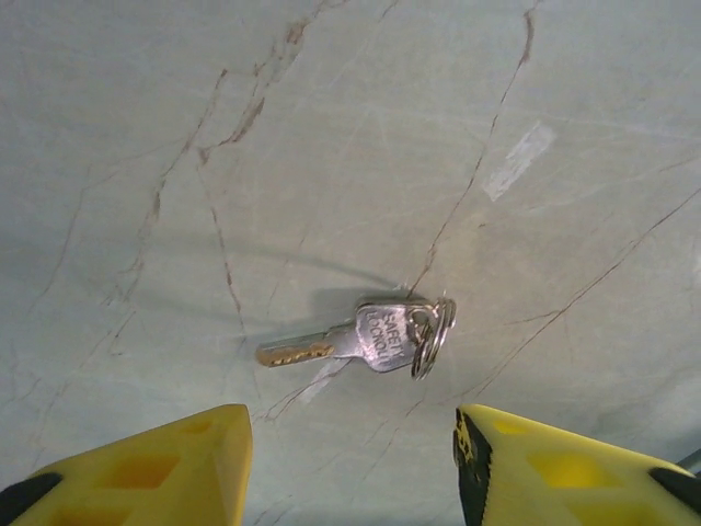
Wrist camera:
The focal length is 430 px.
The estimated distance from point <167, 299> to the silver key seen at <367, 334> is 5.6 cm.
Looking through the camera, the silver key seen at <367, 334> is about 12.2 cm away.
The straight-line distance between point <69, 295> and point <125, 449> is 6.6 cm.
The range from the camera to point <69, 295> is 11.8 cm.
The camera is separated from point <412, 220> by 10.6 cm.
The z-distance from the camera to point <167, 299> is 11.8 cm.
